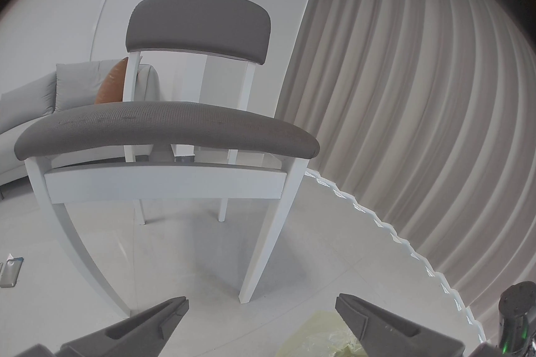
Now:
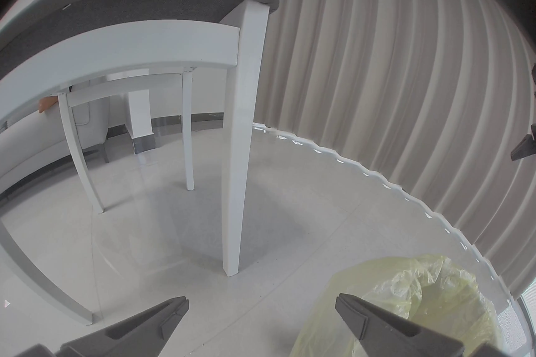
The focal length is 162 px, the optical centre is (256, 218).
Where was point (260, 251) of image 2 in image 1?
[268, 287]
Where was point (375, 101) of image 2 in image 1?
[399, 157]
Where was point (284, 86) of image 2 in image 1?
[318, 126]
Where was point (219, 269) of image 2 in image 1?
[235, 297]
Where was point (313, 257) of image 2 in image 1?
[308, 300]
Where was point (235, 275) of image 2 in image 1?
[246, 304]
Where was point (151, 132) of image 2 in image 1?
[192, 152]
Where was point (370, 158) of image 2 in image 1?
[385, 211]
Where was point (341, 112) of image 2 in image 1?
[366, 162]
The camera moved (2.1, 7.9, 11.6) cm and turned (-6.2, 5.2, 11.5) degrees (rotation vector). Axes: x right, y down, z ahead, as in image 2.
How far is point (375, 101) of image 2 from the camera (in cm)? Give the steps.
Match in image 1: (399, 157)
Lens distortion: too large to triangulate
Depth by eye ~ 82.2 cm
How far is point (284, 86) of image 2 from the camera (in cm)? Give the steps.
Match in image 1: (318, 126)
Lens distortion: too large to triangulate
Depth by eye ~ 125.6 cm
